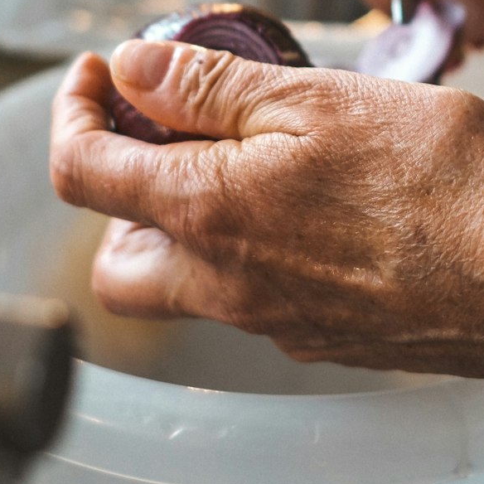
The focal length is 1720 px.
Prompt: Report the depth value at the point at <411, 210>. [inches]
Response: 17.8

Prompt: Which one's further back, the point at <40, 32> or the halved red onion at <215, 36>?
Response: point at <40, 32>

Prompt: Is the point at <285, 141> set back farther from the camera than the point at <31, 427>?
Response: yes

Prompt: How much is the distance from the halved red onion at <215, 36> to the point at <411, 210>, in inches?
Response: 4.1

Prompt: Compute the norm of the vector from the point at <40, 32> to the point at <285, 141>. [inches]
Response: 15.2

